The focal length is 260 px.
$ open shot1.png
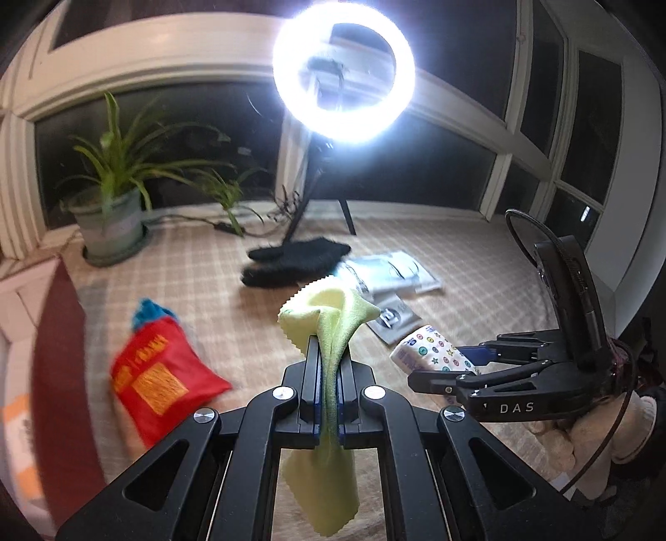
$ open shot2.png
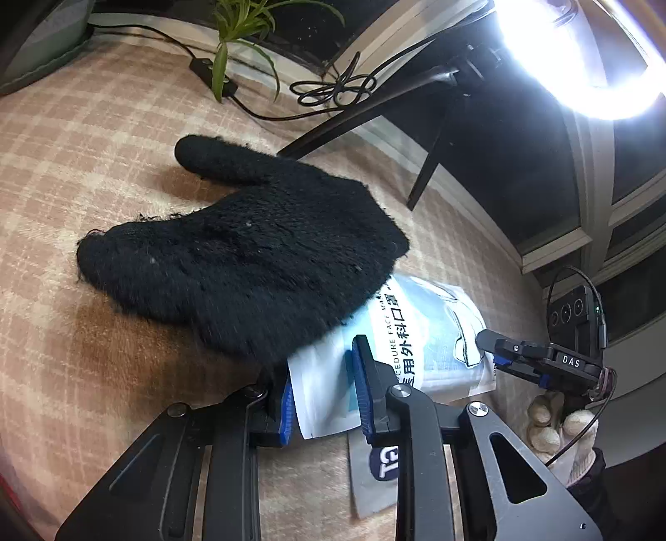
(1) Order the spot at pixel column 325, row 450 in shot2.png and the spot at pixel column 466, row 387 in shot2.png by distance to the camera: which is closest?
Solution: The spot at pixel column 325, row 450 in shot2.png.
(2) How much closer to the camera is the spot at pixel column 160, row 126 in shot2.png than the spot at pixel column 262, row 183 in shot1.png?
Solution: 43.1 cm.
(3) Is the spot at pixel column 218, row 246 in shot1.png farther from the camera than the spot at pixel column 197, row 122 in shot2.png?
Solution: Yes.
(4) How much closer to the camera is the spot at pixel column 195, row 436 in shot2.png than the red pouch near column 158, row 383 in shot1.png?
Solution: 10.3 cm.
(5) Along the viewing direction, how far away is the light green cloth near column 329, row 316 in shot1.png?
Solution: 11.6 cm.
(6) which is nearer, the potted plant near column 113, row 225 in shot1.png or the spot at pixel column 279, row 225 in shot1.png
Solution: The potted plant near column 113, row 225 in shot1.png.
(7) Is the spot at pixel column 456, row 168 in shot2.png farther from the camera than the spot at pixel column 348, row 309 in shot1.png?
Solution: Yes.
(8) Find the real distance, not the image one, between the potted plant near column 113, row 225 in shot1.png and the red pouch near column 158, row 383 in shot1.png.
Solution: 30.6 cm.
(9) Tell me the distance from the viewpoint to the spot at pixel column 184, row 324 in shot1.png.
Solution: 27.6 cm.
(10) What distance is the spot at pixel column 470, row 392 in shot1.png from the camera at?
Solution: 12.3 cm.
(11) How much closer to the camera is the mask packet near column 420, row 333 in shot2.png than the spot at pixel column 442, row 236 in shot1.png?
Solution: 50.3 cm.
